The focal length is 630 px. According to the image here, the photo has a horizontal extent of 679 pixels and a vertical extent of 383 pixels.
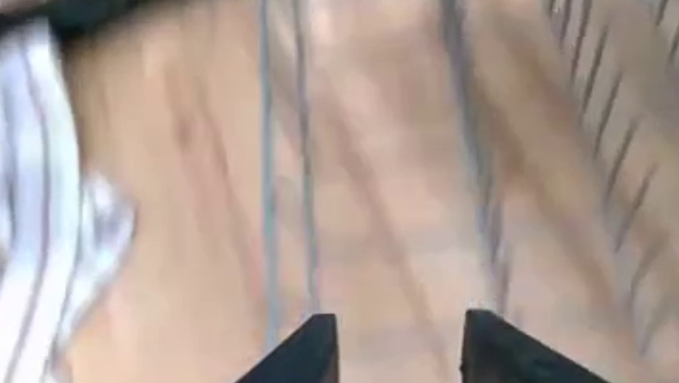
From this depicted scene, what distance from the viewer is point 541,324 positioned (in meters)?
0.415

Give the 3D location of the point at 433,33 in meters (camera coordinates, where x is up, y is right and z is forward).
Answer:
(0.133, 0.080, 0.542)

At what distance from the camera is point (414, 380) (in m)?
0.417

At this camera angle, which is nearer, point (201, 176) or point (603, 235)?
point (603, 235)

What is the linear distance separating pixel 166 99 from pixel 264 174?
5.20 inches

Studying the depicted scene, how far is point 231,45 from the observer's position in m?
0.586

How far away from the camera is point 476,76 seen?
0.515m

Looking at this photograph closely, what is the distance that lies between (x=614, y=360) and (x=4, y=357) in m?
0.447

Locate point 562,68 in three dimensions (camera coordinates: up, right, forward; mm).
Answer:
(97, 176, 501)

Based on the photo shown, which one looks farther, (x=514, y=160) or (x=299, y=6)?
(x=299, y=6)

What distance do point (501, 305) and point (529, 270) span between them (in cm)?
3.2

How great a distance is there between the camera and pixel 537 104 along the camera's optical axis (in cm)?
49.2

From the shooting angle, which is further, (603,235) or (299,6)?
(299,6)

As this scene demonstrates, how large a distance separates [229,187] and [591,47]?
0.311 m

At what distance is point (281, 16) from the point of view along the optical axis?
58.7 cm

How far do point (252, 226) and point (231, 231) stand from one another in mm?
18

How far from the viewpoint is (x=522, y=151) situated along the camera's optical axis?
1.563 ft

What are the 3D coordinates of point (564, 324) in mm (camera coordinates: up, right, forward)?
(-89, 151, 412)

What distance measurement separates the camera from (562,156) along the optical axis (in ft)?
1.532

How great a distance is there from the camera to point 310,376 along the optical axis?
78 mm

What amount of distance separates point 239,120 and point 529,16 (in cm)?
25.9
